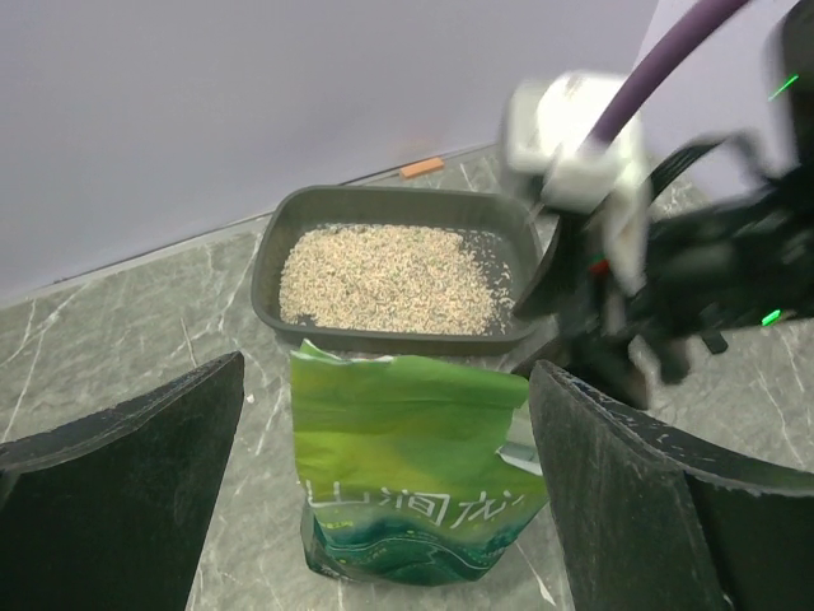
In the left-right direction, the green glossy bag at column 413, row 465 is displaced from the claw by 1.0 centimetres right.
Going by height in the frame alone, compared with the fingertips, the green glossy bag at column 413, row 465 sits lower.
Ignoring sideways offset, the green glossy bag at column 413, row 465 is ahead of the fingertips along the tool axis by 3.1 centimetres.
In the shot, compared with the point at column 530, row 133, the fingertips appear lower.
